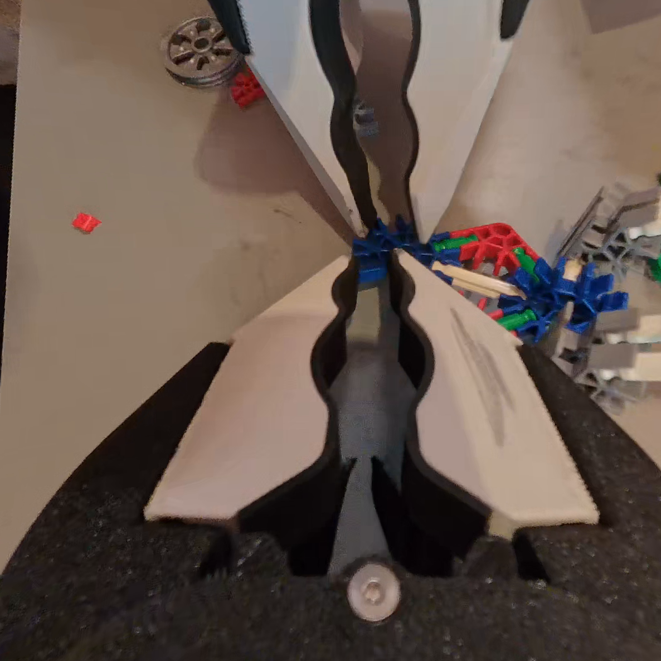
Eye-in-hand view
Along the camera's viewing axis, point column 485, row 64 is 98 mm out.
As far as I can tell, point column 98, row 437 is 169 mm from the camera.
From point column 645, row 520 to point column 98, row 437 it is 165 mm.
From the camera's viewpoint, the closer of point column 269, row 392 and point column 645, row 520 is point column 645, row 520.
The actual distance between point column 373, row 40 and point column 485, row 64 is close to 123 mm.
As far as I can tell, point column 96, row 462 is 76 mm from the camera.
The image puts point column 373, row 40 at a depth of 197 mm.
